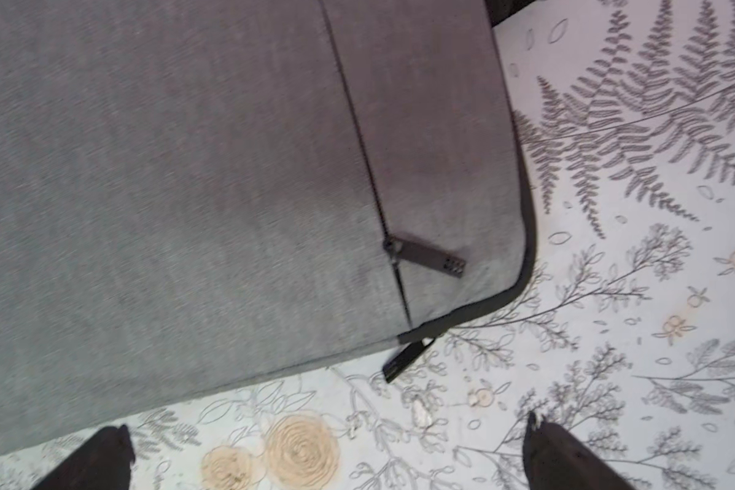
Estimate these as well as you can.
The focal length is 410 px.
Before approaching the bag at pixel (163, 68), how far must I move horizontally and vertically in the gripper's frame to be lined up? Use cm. left: 7.1, then up: 6.3
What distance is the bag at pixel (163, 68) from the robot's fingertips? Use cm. 15.3
